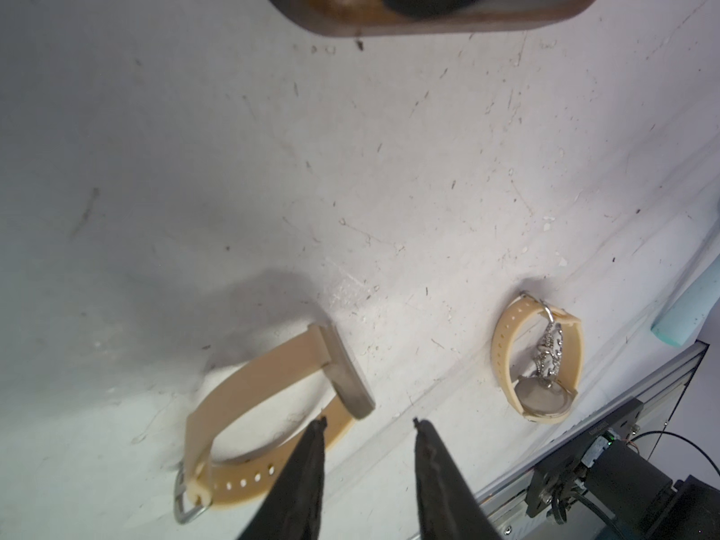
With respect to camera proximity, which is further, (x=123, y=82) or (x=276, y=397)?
(x=276, y=397)

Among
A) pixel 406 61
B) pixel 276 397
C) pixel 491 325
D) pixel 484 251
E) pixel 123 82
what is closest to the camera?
pixel 123 82

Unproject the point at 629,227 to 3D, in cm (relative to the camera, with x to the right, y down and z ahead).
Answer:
(19.3, -2.9, 20.7)

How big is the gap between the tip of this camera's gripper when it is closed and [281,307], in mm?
51

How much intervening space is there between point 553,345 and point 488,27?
0.601 feet

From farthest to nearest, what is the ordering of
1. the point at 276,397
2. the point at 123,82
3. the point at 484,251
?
1. the point at 484,251
2. the point at 276,397
3. the point at 123,82

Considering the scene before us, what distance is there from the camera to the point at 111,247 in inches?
3.26

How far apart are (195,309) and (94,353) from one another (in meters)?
0.027

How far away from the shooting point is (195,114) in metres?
0.080

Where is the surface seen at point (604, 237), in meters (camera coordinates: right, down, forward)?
(0.164, -0.020, 0.195)

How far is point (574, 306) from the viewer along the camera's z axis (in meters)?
0.211

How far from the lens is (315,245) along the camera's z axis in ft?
0.351

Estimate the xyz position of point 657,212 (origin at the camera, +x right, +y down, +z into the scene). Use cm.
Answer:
(22.5, -4.1, 21.8)

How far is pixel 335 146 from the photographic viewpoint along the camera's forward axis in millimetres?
97

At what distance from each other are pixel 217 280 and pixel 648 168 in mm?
262

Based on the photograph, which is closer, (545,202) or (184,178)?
(184,178)

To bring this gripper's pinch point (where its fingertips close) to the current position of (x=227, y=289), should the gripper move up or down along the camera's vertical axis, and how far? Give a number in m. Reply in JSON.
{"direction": "up", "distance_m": 0.044}

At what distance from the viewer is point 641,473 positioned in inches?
11.26

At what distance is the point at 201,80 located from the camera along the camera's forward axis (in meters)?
0.078

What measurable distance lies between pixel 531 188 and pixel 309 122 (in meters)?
0.114

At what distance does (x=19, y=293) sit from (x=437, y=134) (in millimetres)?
128

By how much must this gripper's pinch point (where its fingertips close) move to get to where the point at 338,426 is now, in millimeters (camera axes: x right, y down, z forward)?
(-13, 10, 27)

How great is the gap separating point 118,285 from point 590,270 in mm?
254

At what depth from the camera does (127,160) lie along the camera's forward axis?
0.254ft

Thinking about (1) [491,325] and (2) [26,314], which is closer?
(2) [26,314]

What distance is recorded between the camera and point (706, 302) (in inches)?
11.20

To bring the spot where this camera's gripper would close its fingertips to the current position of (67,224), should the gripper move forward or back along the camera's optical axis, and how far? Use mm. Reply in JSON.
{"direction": "back", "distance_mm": 18}
